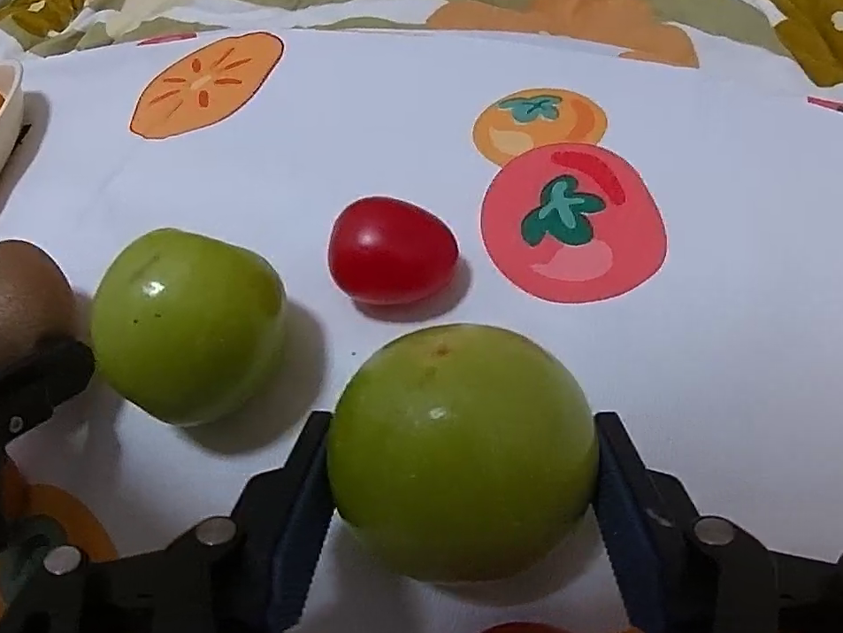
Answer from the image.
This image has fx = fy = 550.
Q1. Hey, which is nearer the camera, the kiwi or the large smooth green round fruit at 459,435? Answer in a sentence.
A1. In the depth comparison of the kiwi and the large smooth green round fruit at 459,435, the closer one is the large smooth green round fruit.

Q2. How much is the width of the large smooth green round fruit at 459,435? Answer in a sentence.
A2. The physical width of the large smooth green round fruit at 459,435 comes out to 51 millimetres.

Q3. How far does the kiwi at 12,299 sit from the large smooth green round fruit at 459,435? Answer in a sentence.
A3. Taking depth into account, the large smooth green round fruit at 459,435 and the kiwi at 12,299 are 141 millimetres apart.

